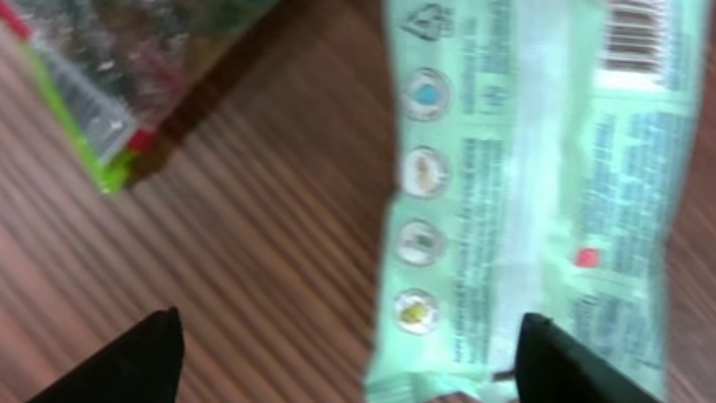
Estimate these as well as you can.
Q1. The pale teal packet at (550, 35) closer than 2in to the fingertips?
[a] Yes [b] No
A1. b

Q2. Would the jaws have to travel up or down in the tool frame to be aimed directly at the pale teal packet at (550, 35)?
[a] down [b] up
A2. b

